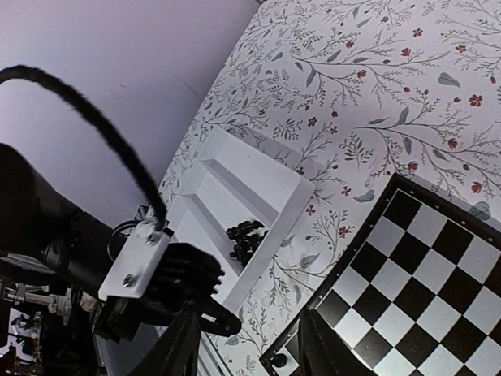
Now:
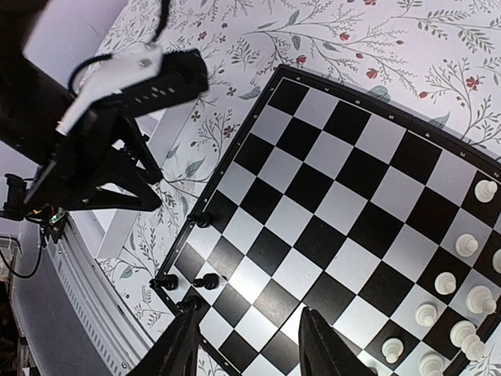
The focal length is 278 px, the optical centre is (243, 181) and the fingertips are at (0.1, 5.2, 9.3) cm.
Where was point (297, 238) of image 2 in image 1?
[399, 340]
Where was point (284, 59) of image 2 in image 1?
[397, 164]
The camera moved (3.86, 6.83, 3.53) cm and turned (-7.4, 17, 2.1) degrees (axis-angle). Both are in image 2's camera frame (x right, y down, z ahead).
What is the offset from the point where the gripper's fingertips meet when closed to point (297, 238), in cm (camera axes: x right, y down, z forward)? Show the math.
Same point in image 1: (399, 340)
Lens distortion: too large to triangulate
Depth ≈ 21.6 cm
Right of the camera ≈ 4.4 cm
Down from the camera ≈ 4.5 cm
From the fingertips = (right, down, depth) - fingertips = (4.4, 4.5, 21.6) - (0.1, 5.2, 9.3) = (4.3, -0.7, 12.3) cm
Between the fingers? no
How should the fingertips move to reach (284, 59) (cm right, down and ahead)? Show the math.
Same point in image 1: (397, 164)
Lens distortion: too large to triangulate
Depth ≈ 27.9 cm
Right of the camera ≈ 4.5 cm
Down from the camera ≈ -13.2 cm
From the fingertips = (right, down, depth) - fingertips = (4.5, -13.2, 27.9) - (0.1, 5.2, 9.3) = (4.4, -18.4, 18.6) cm
Between the fingers? no
